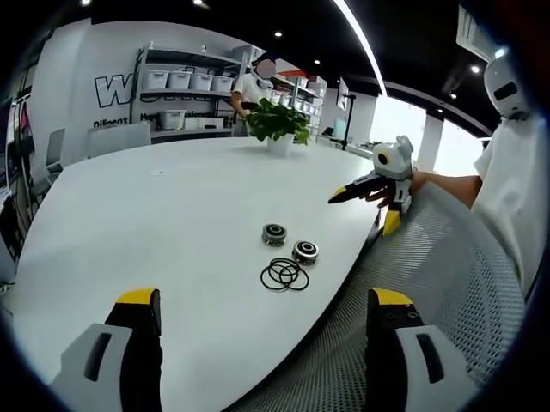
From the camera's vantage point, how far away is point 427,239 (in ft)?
0.635

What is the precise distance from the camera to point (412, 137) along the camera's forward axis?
12.478 feet

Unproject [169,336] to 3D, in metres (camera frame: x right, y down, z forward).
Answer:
(-0.109, 0.136, 0.137)

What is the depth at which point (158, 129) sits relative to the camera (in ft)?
6.566

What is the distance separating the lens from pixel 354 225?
405 mm

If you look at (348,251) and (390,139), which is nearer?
(348,251)

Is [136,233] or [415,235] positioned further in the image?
[136,233]

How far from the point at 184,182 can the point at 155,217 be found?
7.56 inches

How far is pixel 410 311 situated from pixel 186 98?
305.3 centimetres

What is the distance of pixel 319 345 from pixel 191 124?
8.919 ft

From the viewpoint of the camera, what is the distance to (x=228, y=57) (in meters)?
2.189

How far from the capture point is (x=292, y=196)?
491 mm

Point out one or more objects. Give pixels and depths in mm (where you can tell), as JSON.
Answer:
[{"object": "wheels", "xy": [275, 234], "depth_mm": 300}, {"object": "rings", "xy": [284, 275]}]

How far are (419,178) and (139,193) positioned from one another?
0.668 metres

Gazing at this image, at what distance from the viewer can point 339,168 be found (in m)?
0.910

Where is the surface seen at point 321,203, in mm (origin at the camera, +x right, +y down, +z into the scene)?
(135, -14, 480)

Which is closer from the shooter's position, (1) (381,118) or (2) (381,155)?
(2) (381,155)

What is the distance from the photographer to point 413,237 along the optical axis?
0.229 meters
